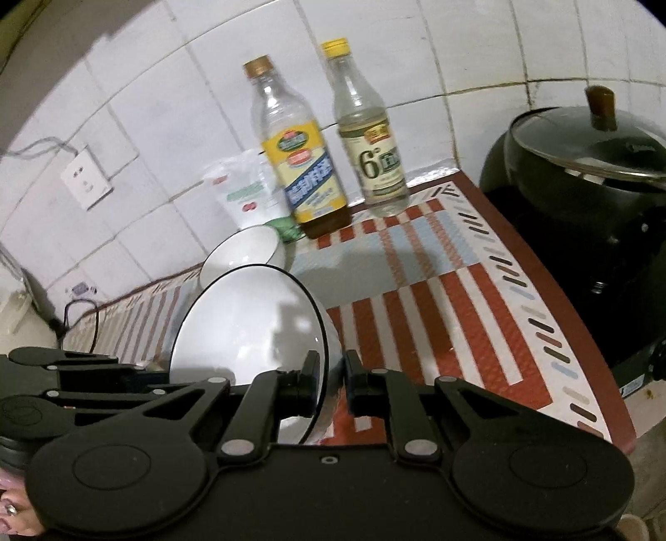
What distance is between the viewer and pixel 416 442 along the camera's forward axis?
0.058 m

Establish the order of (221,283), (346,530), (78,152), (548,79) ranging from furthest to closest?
(78,152)
(548,79)
(221,283)
(346,530)

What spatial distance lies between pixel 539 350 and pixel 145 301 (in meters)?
0.613

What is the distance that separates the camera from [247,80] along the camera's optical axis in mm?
337

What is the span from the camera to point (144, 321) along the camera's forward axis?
47.7 cm

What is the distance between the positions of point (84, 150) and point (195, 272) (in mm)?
303

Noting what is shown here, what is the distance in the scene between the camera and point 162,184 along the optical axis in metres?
0.430

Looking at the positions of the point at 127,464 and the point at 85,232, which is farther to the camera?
the point at 85,232

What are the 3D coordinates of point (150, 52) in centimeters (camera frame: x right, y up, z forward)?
(-24.5, 32.7, 27.8)

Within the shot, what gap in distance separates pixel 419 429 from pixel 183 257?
56.0 cm

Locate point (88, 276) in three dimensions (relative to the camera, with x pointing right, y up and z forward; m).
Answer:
(-0.532, 0.030, 0.539)

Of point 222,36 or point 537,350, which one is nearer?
point 537,350

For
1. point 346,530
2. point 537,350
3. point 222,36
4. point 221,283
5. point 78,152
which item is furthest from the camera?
point 78,152

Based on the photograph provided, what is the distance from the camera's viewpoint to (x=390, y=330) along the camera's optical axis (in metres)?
0.299

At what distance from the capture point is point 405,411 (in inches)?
2.86

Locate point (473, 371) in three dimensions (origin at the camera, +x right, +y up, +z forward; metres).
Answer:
(0.124, -0.070, 0.237)

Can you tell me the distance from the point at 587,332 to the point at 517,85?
0.383 m

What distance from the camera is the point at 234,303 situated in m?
0.186

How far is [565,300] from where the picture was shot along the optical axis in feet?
0.787

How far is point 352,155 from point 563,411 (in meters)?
0.366

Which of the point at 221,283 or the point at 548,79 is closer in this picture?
the point at 221,283

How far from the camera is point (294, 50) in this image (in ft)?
1.028

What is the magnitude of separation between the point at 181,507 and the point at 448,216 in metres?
0.412
